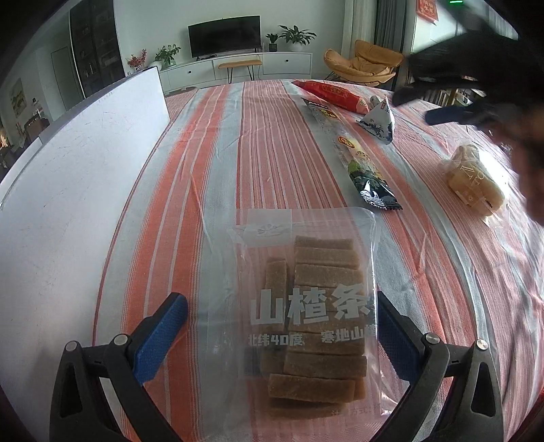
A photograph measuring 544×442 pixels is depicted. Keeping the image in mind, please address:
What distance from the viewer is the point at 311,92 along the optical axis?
10.80 inches

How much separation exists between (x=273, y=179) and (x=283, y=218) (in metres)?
0.043

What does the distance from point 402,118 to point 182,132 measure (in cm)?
36.0

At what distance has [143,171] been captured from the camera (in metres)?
0.187

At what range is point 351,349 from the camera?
0.076 m

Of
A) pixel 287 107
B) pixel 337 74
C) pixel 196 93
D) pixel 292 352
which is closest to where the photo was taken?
pixel 292 352

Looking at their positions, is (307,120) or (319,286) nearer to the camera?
(319,286)

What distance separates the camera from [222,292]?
0.115 m

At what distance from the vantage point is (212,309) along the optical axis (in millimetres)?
108

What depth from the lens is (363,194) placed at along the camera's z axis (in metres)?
0.141

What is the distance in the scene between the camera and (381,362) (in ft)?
0.286

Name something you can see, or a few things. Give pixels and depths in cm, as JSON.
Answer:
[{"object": "striped tabletop", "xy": [211, 143], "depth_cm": 21.1}]

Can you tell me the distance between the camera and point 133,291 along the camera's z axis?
11.2 cm

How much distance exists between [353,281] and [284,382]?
0.187 feet

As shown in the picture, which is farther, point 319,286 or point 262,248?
point 262,248

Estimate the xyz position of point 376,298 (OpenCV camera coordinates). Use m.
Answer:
(0.051, 0.032, 0.093)

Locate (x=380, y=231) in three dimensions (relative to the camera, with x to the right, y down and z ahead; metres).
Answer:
(0.077, -0.003, 0.138)

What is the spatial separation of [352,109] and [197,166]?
9.66 inches
